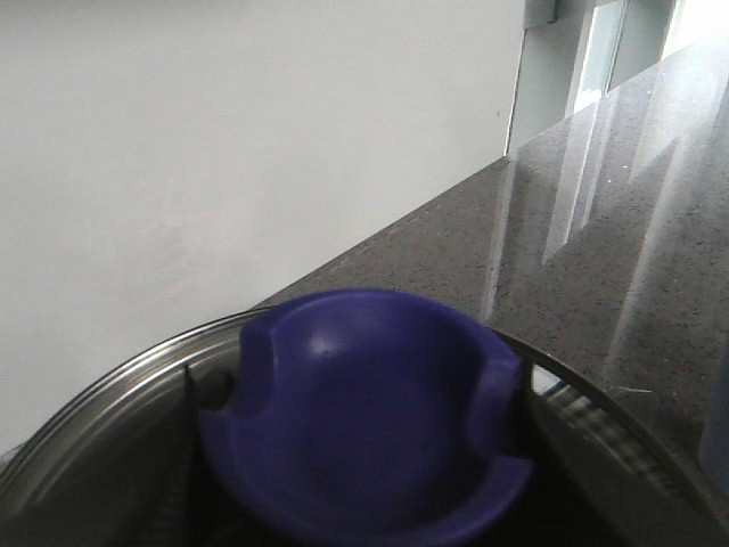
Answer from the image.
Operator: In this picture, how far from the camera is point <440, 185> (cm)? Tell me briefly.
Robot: Point <440, 185> sits about 64.8 centimetres away.
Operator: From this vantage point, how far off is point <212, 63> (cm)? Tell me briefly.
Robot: 35.7 centimetres, roughly.
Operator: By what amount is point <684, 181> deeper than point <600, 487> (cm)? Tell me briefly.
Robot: That's about 62.4 centimetres.
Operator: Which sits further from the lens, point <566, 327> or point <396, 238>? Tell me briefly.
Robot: Point <396, 238>.
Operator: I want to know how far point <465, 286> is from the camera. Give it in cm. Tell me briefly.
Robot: The camera is 50.4 centimetres from point <465, 286>.
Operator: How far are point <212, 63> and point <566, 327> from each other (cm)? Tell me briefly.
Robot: Around 33.4 centimetres.
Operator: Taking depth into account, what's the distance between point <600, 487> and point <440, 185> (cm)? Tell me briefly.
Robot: That's roughly 57.6 centimetres.
